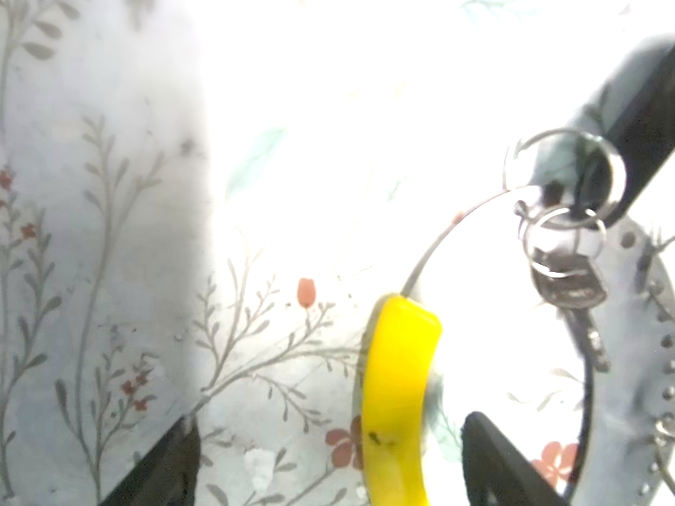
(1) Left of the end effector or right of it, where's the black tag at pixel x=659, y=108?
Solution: right
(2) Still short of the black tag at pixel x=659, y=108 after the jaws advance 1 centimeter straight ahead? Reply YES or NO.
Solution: YES
